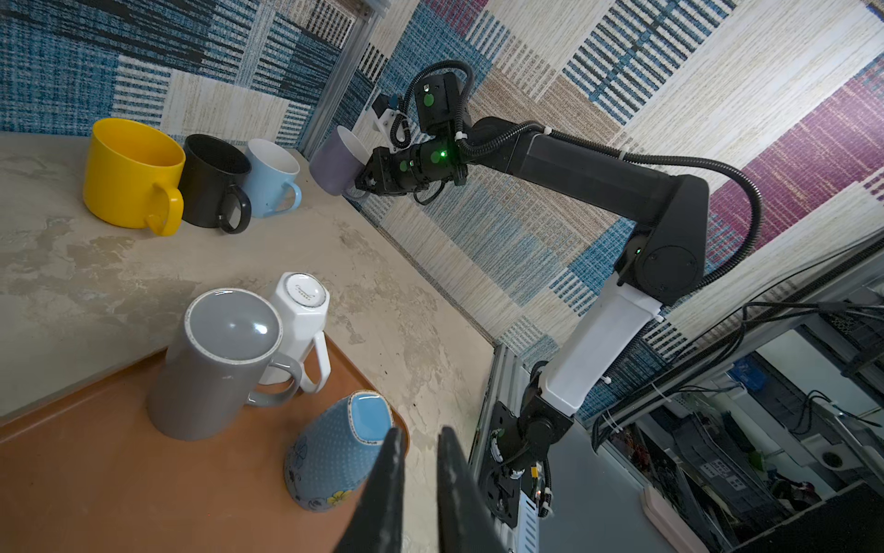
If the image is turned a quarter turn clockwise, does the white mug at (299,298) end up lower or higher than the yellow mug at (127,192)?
lower
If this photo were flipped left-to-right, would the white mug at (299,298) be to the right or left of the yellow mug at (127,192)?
left
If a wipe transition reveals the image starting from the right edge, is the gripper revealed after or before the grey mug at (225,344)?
before
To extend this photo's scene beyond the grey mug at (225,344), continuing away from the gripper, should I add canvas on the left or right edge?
left
